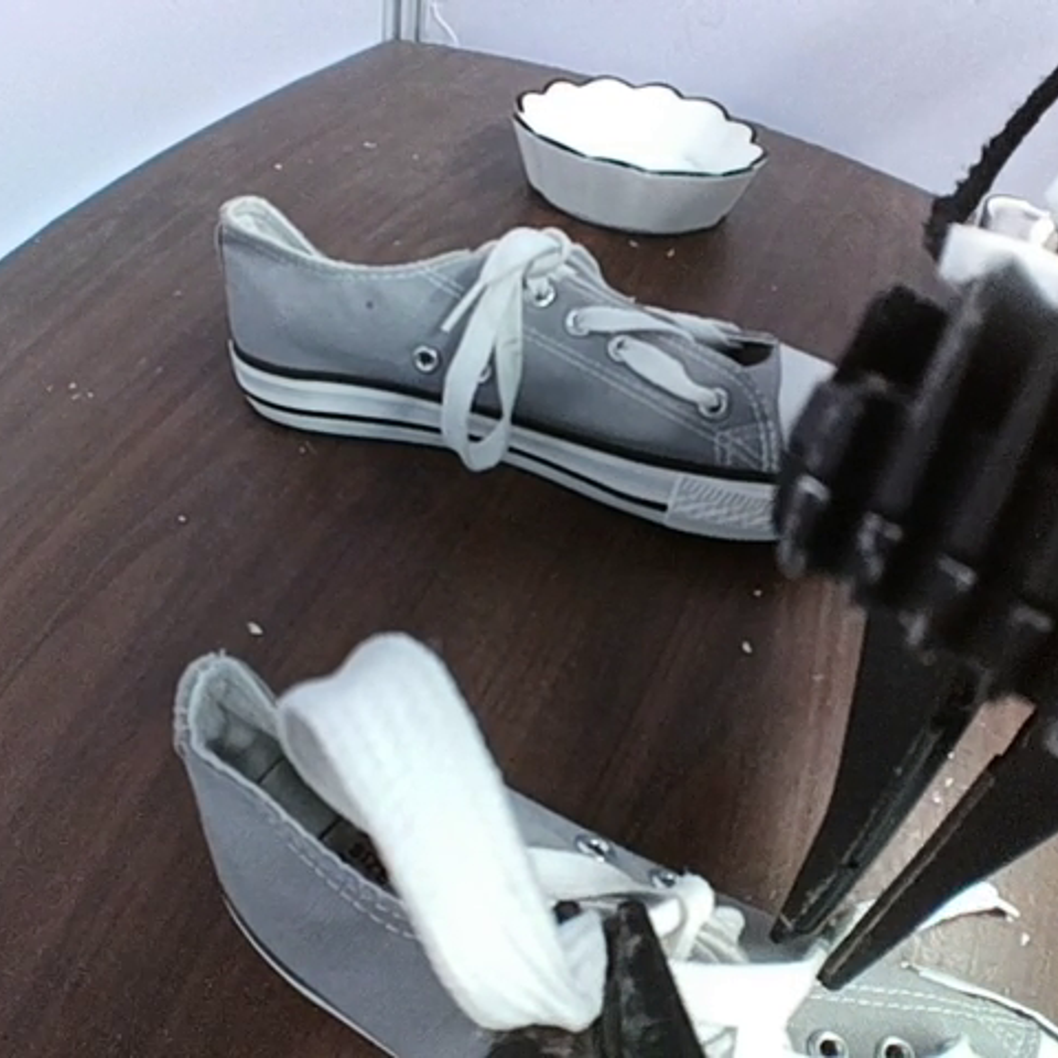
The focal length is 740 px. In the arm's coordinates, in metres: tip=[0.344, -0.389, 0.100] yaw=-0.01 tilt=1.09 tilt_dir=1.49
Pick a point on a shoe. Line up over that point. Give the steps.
Shoe: at (499, 351)
Spot straight below the gripper: (550, 985)
Offset right in the image ≈ -0.026 m
Offset up in the image ≈ 0.160 m
Image right, in the arm's axes = (cos(yaw), sin(yaw)) = (cos(-0.01), sin(-0.01)) = (1.000, -0.010)
Image up, in the arm's axes = (-sin(yaw), cos(yaw)) = (0.010, 1.000)
Move = offset right × image right + offset up × image up = -0.026 × (1.000, -0.010) + 0.160 × (0.010, 1.000) = (-0.024, 0.160) m
New position = tip + move = (0.344, -0.389) + (-0.024, 0.160) = (0.320, -0.229) m
Length of the move = √((-0.024)² + 0.160²) = 0.162 m
Lined up already (within 0.02 m)? 0.162 ≥ 0.02, so no
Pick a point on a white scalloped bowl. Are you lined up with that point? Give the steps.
White scalloped bowl: at (655, 148)
Spot straight below the gripper: (550, 985)
Offset right in the image ≈ 0.043 m
Offset up in the image ≈ 0.424 m
Image right, in the arm's axes = (cos(yaw), sin(yaw)) = (cos(-0.01), sin(-0.01)) = (1.000, -0.010)
Image up, in the arm's axes = (-sin(yaw), cos(yaw)) = (0.010, 1.000)
Move = offset right × image right + offset up × image up = 0.043 × (1.000, -0.010) + 0.424 × (0.010, 1.000) = (0.047, 0.424) m
New position = tip + move = (0.344, -0.389) + (0.047, 0.424) = (0.391, 0.035) m
Length of the move = √(0.047² + 0.424²) = 0.427 m
Lined up (within 0.02 m)? 0.427 ≥ 0.02, so no
